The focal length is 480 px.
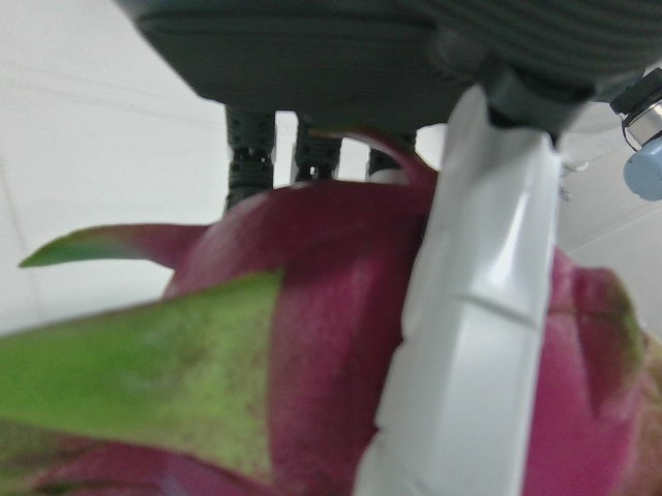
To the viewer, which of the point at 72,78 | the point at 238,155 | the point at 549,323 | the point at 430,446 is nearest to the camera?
the point at 430,446

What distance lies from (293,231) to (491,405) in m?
0.044

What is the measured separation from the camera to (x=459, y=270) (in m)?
0.067

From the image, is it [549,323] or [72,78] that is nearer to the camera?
[549,323]

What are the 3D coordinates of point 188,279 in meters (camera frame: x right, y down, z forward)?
(-0.029, 0.007, 0.096)

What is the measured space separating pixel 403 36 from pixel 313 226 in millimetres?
35

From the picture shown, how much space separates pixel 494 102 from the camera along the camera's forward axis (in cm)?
7.1

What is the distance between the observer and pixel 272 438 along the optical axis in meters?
0.075

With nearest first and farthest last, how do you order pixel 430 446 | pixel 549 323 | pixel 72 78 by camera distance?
pixel 430 446, pixel 549 323, pixel 72 78

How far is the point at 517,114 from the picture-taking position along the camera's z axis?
2.76 inches

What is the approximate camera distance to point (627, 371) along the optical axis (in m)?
0.081

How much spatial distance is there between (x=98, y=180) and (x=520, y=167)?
43.6cm

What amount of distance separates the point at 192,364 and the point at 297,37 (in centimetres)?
5.6

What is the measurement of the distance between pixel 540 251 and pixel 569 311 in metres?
0.023

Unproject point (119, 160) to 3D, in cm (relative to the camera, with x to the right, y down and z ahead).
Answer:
(-20.4, -8.2, 45.7)

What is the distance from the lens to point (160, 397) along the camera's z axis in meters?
0.077

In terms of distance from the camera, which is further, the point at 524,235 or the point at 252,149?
the point at 252,149

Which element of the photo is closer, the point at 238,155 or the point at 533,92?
the point at 533,92

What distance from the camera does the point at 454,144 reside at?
0.076 m

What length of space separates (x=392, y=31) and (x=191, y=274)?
59 mm

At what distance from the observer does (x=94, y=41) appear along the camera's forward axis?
0.508 m

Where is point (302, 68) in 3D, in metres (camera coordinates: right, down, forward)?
(-0.005, -0.032, 0.087)

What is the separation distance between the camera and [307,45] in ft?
0.266
